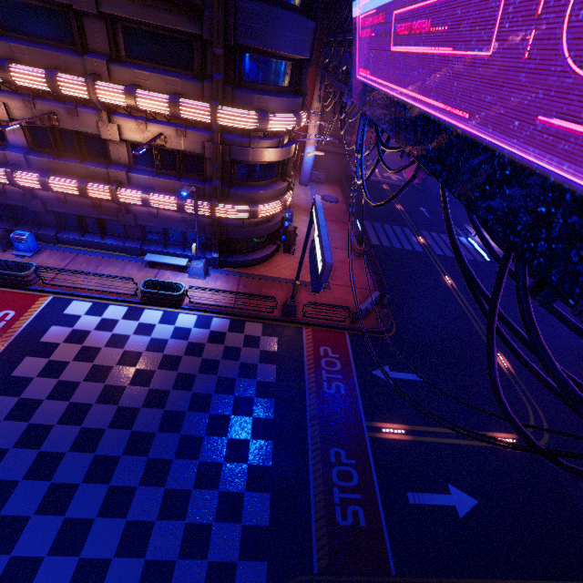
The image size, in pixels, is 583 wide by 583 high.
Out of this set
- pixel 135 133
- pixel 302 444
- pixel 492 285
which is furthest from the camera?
pixel 492 285

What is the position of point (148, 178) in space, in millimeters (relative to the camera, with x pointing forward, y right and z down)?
(15789, -7722, -6143)

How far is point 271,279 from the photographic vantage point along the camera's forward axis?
19547 millimetres

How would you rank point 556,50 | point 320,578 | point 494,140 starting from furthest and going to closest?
point 320,578
point 494,140
point 556,50

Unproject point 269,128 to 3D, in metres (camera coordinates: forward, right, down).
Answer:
(14.38, -1.10, -8.02)

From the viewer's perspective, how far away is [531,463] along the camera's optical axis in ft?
43.2

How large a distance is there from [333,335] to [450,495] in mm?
8608

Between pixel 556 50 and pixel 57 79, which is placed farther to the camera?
pixel 57 79

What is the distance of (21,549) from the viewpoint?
8367 millimetres

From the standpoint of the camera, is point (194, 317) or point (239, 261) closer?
point (194, 317)

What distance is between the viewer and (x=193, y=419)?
11969mm

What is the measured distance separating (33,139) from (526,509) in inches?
1119

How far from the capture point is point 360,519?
10.4 meters

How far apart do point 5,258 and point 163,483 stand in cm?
1605

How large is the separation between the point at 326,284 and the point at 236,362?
8684 millimetres

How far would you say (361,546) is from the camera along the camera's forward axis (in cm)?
981

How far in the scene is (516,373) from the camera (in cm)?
1731

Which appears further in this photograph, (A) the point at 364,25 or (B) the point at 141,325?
(B) the point at 141,325

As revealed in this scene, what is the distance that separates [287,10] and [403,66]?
379 inches

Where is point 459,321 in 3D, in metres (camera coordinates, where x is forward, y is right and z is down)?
(20.12, 11.60, 2.04)

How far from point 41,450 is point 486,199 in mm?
14712

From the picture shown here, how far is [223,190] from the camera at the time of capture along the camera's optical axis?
16.1 meters

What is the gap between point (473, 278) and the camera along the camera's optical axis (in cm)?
588
